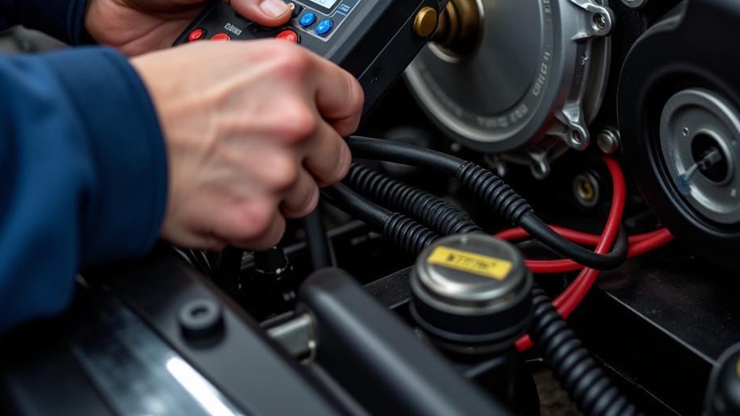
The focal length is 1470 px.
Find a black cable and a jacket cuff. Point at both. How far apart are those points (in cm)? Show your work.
Black cable: pixel (488, 196), depth ≈ 74.9 cm
Jacket cuff: pixel (116, 152), depth ≈ 63.9 cm
Difference in the image plane ≈ 17.5 cm
Depth difference = 74.9 − 63.9 = 11.0 cm
Distance = √(difference in the image plane² + depth difference²) = √(17.5² + 11.0²) = 20.7 cm
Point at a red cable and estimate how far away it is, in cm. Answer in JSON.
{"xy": [602, 247], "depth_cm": 76.5}
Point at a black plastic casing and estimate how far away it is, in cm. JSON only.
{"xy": [377, 7], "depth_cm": 76.5}
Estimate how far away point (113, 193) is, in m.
0.639
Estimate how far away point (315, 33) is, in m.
0.782
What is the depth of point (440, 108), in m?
0.882
